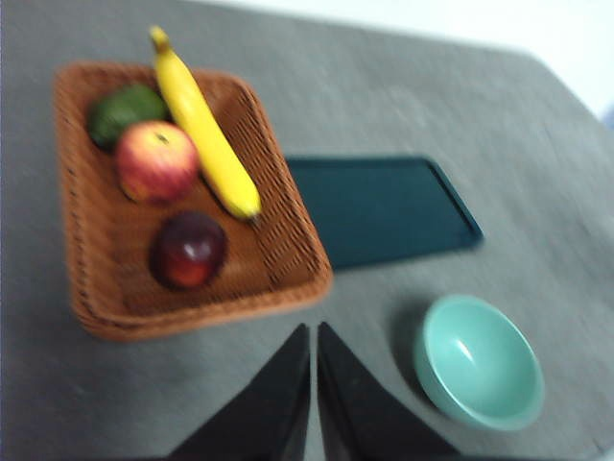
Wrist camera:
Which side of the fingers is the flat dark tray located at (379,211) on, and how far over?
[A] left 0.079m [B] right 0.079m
B
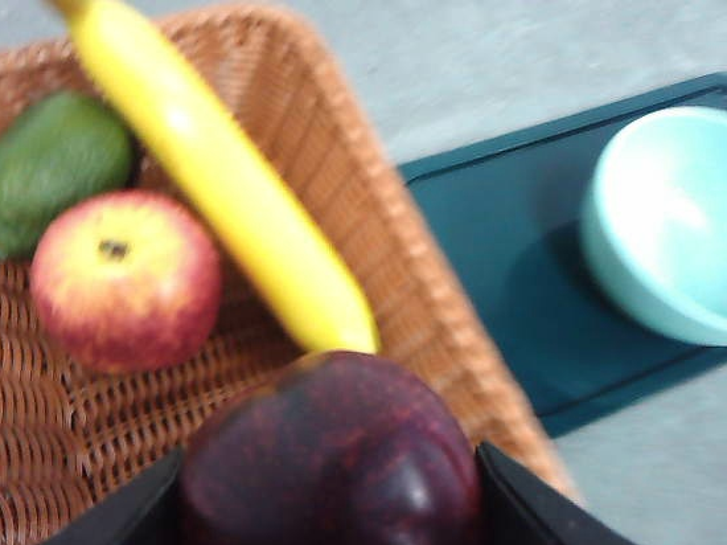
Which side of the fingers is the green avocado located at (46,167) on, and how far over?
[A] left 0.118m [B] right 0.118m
A
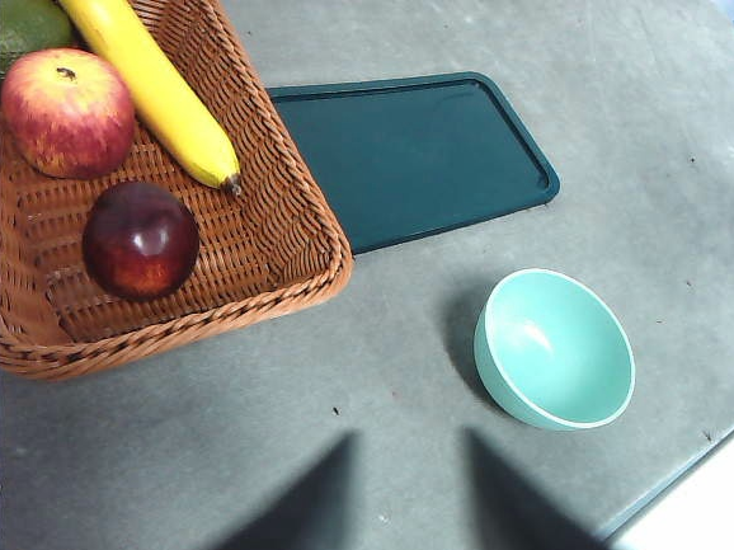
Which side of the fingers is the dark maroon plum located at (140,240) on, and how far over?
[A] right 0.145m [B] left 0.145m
B
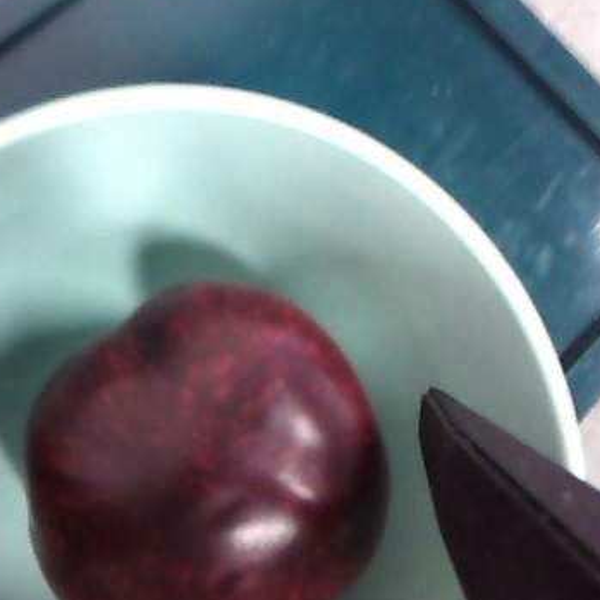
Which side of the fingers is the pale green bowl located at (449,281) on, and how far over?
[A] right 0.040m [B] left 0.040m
A
